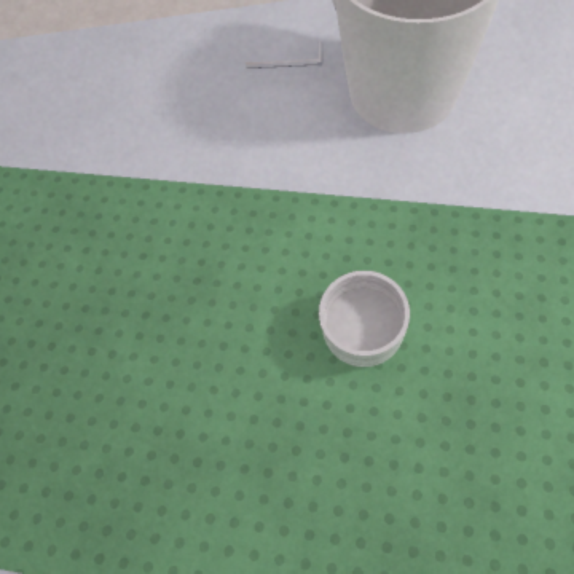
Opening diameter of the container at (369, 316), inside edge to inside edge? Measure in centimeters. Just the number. 4.5
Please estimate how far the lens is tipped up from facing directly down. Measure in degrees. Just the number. 24
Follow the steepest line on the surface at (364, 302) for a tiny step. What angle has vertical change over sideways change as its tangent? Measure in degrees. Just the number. 0
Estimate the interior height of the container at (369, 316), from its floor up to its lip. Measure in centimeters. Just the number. 2.1
